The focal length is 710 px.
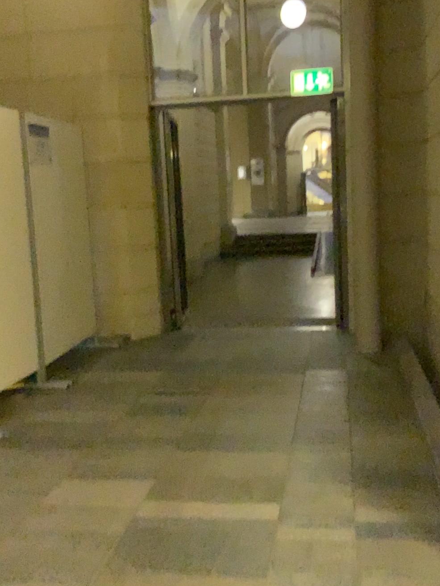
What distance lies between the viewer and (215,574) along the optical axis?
98.0 inches

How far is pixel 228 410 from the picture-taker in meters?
4.31

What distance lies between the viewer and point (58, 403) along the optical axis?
15.0ft

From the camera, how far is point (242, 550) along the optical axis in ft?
8.66

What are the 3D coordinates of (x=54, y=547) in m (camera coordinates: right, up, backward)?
(-0.62, -0.96, -2.73)

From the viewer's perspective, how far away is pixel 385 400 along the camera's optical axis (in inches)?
175

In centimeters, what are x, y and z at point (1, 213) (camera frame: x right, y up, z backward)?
(-140, 51, -456)

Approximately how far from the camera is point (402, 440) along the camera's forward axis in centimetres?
370

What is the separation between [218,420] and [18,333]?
5.25 feet

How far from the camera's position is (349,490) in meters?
3.11

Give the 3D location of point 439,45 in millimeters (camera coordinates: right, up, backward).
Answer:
(1280, 1441, -4102)

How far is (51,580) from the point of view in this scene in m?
2.50

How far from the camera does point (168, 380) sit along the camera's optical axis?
4994mm
